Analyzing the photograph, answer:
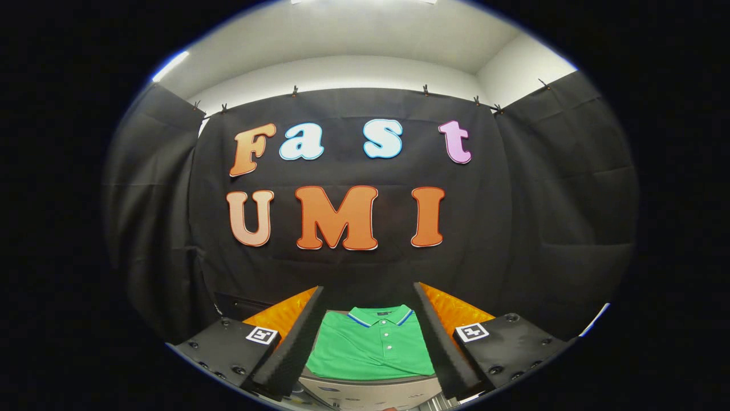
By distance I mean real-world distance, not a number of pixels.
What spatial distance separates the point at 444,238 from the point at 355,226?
0.435 meters

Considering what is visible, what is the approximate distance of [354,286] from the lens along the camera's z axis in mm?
804

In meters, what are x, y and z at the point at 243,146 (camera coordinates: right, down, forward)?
(-0.745, -0.413, 0.829)

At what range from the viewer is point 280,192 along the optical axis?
0.818 metres

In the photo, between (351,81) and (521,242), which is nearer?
(521,242)

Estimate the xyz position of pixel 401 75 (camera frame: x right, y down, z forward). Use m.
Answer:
(0.234, -1.155, 1.006)

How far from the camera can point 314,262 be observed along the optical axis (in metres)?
0.805

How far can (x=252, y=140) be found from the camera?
2.746ft

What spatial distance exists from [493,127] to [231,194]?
5.576 ft

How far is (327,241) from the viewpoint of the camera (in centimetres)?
80.0

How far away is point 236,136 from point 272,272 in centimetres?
95.5

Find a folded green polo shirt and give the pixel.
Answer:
[373,349]

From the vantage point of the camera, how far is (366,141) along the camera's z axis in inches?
33.41

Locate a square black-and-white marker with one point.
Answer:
(472, 331)

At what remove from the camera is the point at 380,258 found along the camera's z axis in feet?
2.669

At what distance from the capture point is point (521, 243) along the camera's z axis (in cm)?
77.7

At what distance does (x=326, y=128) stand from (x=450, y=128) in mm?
688
